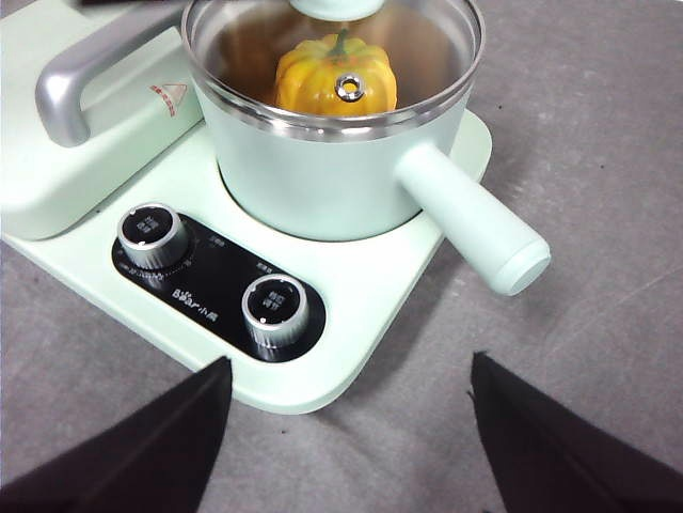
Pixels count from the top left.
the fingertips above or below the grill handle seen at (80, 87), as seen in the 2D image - below
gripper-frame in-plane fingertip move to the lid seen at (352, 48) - 1 millimeter right, then 83 millimeters up
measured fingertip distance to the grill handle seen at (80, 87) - 237 millimeters
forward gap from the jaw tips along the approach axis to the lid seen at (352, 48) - 233 millimeters
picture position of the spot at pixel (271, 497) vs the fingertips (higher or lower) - lower
